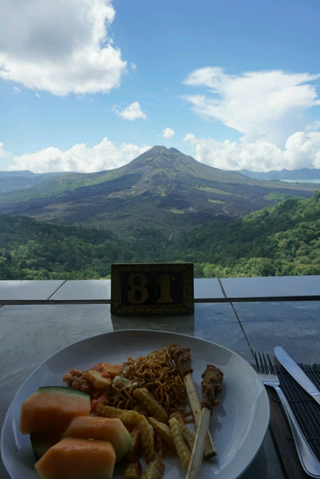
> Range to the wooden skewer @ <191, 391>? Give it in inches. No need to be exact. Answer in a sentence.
From where the picture was taken, the wooden skewer @ <191, 391> is about 17 inches away.
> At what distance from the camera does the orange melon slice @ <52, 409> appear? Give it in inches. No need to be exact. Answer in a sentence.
Measured from the camera, the orange melon slice @ <52, 409> is 14 inches away.
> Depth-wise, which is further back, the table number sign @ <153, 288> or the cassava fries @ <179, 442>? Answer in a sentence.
As for the table number sign @ <153, 288> and the cassava fries @ <179, 442>, the farther away is the table number sign.
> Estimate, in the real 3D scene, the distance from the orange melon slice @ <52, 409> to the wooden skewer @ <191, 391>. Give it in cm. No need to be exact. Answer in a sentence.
Going straight from the orange melon slice @ <52, 409> to the wooden skewer @ <191, 391> covers 13 centimeters.
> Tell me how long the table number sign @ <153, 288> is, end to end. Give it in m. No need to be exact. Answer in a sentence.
Based on the photo, the length of the table number sign @ <153, 288> is estimated at 0.12 meters.
